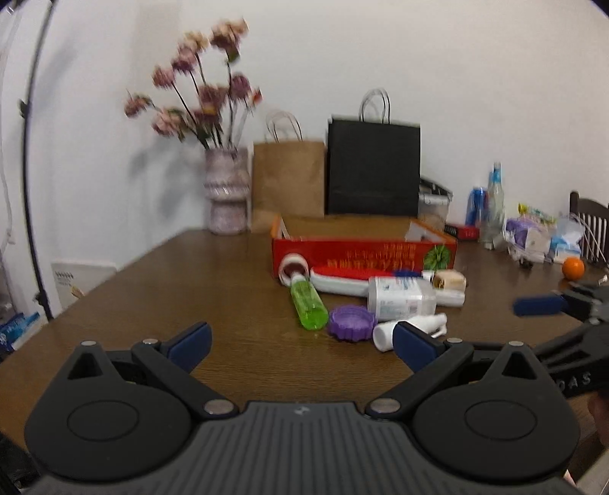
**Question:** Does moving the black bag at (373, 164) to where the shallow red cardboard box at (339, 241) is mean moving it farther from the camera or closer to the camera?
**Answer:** closer

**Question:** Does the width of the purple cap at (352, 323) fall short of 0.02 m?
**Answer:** no

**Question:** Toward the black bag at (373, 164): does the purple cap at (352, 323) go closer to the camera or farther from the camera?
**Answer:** farther

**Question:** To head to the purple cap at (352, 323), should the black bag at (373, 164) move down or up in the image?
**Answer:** down

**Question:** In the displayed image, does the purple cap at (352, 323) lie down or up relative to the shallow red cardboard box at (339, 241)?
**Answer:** down

